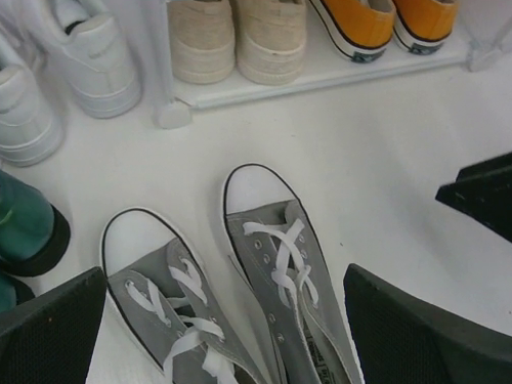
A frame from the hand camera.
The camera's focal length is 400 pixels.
Turned upside down, would this picture show the sneaker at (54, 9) on the gripper's left?
No.
From the wrist camera's view, which side of the sneaker faces toward the gripper: left or right?
Right.
